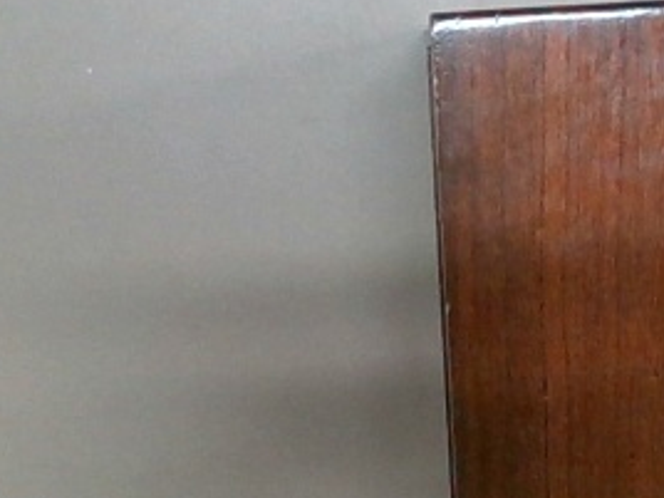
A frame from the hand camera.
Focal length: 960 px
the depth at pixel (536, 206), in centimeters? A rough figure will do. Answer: 36 cm.
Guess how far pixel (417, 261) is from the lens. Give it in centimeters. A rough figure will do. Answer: Roughly 58 cm from the viewpoint.
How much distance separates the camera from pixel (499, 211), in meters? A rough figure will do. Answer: Somewhere near 0.36 m.
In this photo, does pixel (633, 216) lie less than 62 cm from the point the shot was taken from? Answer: Yes
